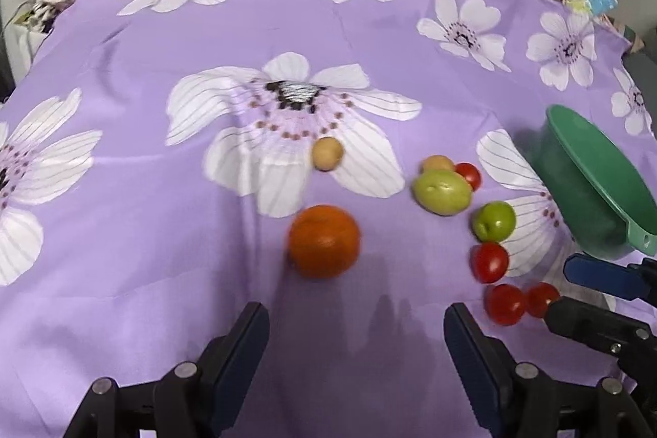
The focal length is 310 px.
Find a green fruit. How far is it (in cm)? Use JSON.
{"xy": [442, 192], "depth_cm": 22.9}
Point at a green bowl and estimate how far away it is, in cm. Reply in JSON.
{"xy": [608, 208], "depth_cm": 21.8}
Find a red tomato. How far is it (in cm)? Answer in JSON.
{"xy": [505, 303], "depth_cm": 19.0}
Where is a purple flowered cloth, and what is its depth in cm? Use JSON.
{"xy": [127, 201], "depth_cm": 17.3}
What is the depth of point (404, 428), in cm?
14.3
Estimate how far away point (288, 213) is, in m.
0.202
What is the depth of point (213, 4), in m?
0.381
